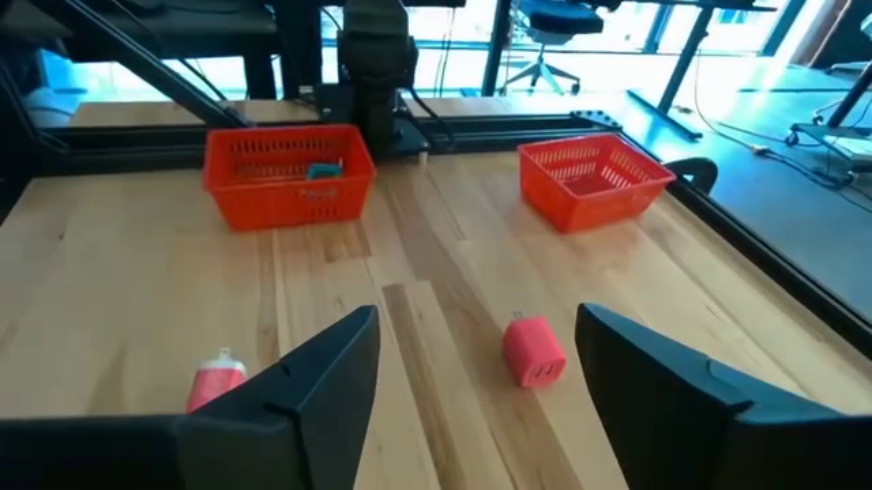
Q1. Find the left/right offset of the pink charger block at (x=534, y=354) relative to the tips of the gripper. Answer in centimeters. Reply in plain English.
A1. Laterally, the pink charger block at (x=534, y=354) lies away from the gripper tips by 5.3 centimeters right.

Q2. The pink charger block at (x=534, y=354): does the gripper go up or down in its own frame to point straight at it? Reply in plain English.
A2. In the end effector's frame, pointing straight at the pink charger block at (x=534, y=354) requires the gripper to move down.

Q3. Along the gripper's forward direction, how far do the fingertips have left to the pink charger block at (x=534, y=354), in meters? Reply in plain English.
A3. Measured along the approach axis, the fingertips are short of the pink charger block at (x=534, y=354) by 0.173 meters.

